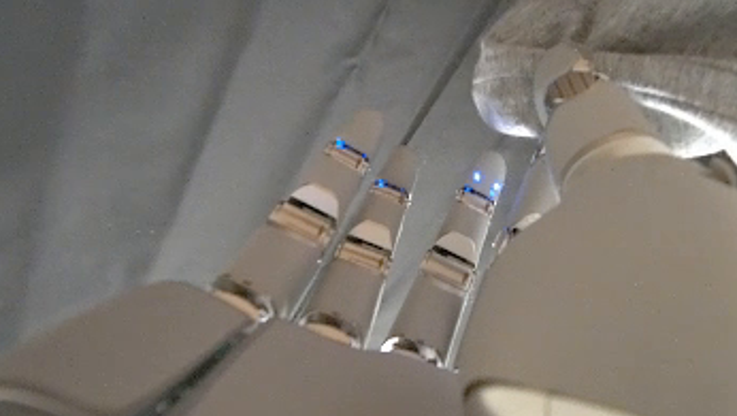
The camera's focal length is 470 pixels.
From the viewpoint of this photo, pixel (209, 150) is 48.3 cm away.
Pixel (324, 107) and pixel (209, 150) are 11.4 cm apart.
Pixel (152, 1) lies at roughly 41.0 cm from the camera.
Between pixel (101, 214) and pixel (60, 28), the one more in the foreground is pixel (60, 28).
Pixel (297, 58) lies at roughly 44.7 cm from the camera.
The vector from pixel (109, 235) to pixel (60, 28) has a length of 18.6 cm.
